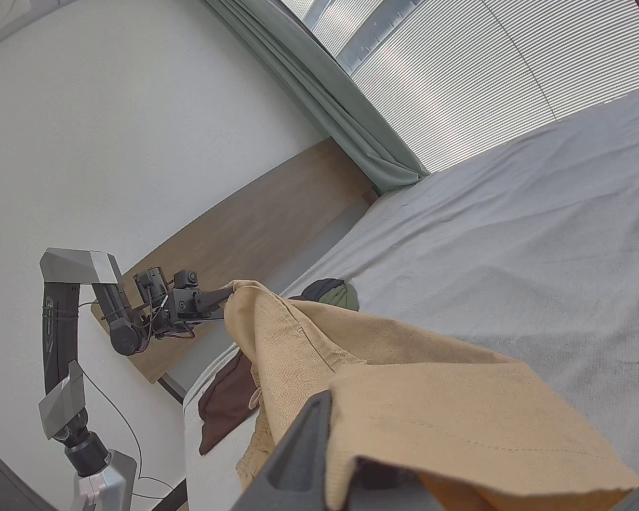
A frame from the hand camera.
please estimate depth for pixel (333, 36)
Give it in millimetres. A rough figure will do. Return JSON.
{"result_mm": 1091}
Camera-to-pixel (193, 200) range? Give it in millimetres. A rough figure will do. Return JSON.
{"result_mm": 1047}
Estimate the distance between the camera and pixel (372, 239). Give it in millimetres. A rough figure will do. Return JSON.
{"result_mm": 859}
How far is pixel (190, 354) from me, looking through this camera? Give it in millimetres. A rough figure will do. Return JSON.
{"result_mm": 890}
I'm trying to figure out how much farther back pixel (205, 88) is than pixel (146, 171). Any idea? Give it in millimetres. A rough figure will do. Return JSON.
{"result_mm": 184}
Compute the depth of pixel (132, 128) in camera coordinates. Give it in millimetres. A rough figure will do. Return JSON.
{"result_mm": 958}
Say how far pixel (333, 36) is from pixel (132, 128). Give it in millimetres. A rough figure will do. Return JSON.
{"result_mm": 1132}
